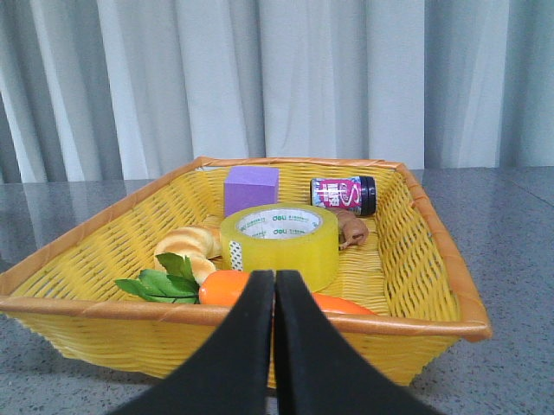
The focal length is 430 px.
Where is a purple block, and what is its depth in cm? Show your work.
Position in the image: (252, 188)
Edge pixels: (224, 191), (278, 191)
Size in the image = 278 - 224 = 54 px
Real size ≈ 6.2 cm
Depth = focal length · real size / size in the image = 430 · 6.2 / 54 = 49.4 cm
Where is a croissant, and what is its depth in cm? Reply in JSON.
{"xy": [187, 245], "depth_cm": 38.0}
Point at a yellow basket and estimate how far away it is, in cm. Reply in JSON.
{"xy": [78, 239], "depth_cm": 33.3}
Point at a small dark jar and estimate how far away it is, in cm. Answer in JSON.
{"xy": [344, 194], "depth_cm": 51.1}
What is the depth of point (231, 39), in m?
0.694
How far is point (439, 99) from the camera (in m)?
0.723
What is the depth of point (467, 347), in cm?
30.1
